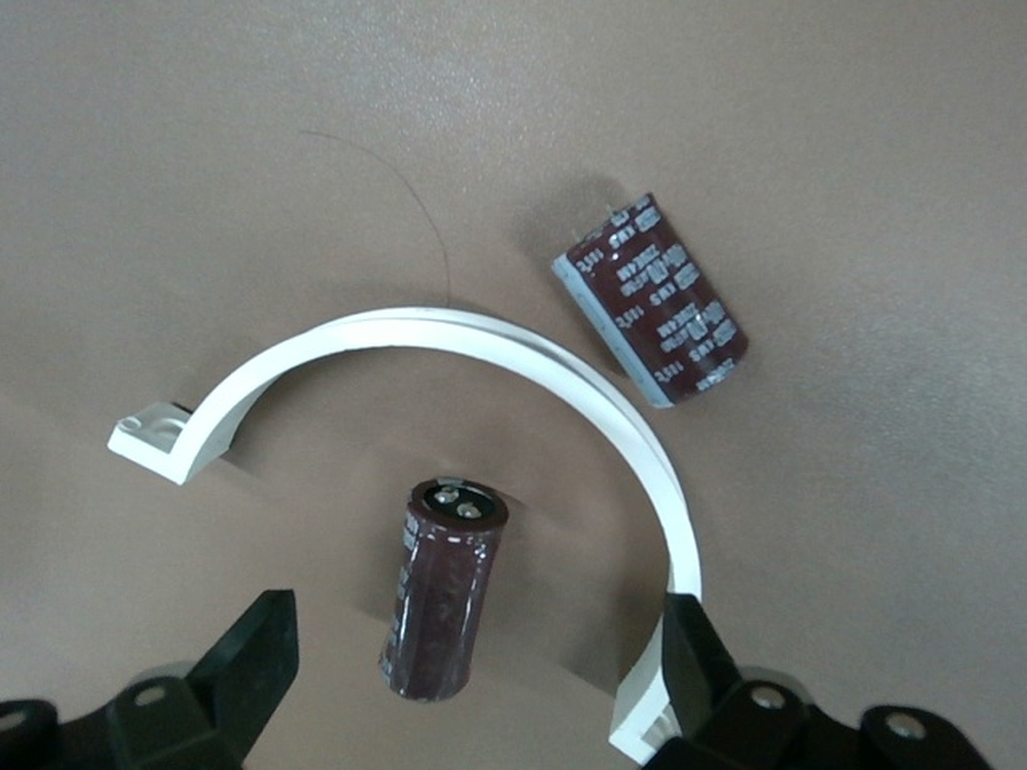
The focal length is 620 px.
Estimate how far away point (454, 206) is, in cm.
17.2
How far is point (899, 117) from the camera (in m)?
0.152
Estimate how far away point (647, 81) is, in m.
0.157
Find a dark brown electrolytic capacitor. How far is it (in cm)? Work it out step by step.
Pixel: (443, 591)
Edge pixels: (411, 698), (465, 480)
Span in pixels = √((465 − 411)² + (698 − 480)²) = 225 px
Actual span ≈ 6.7 cm
Distance = focal length × actual span / span in pixels = 620 × 6.7 / 225 = 18.5 cm
